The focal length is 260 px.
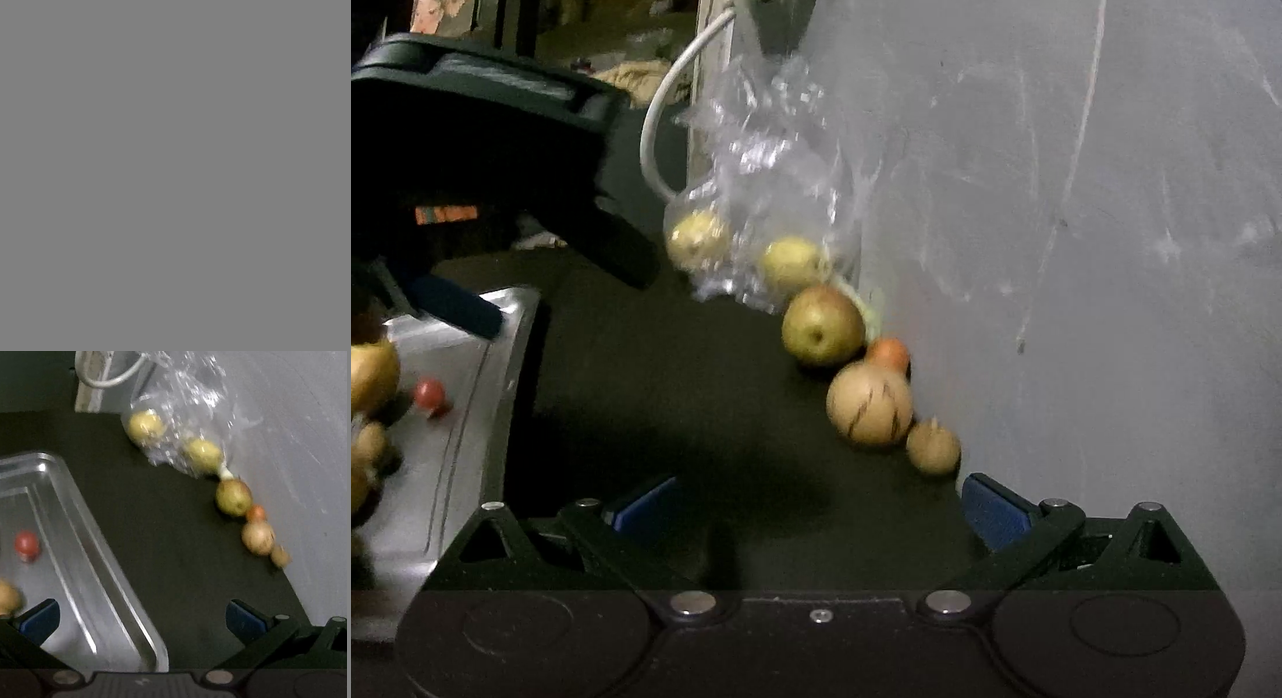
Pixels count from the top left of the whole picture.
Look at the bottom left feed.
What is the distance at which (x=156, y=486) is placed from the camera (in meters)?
0.34

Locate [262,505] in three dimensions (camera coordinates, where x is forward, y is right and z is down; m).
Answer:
(0.379, 0.136, -0.029)

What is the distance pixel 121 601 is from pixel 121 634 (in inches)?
1.14

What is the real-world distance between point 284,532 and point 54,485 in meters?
0.31

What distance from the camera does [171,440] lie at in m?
0.38

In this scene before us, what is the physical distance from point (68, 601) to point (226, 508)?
0.23 meters

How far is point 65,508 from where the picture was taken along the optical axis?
0.839 feet

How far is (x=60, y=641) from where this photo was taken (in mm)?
173

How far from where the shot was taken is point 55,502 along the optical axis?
10.09 inches

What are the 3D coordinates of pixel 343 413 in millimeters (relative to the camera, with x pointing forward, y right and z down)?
(249, 214, -137)

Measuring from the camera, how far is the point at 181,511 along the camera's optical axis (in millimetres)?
331

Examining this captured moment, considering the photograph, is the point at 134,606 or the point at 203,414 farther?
the point at 203,414

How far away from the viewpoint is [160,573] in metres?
0.26

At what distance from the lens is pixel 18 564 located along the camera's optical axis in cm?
19.8

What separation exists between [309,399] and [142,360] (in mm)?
423

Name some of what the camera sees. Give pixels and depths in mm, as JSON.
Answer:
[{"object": "steel tray", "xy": [84, 519], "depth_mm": 245}]

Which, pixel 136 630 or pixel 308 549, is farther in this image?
pixel 308 549

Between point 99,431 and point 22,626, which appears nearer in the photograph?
point 22,626
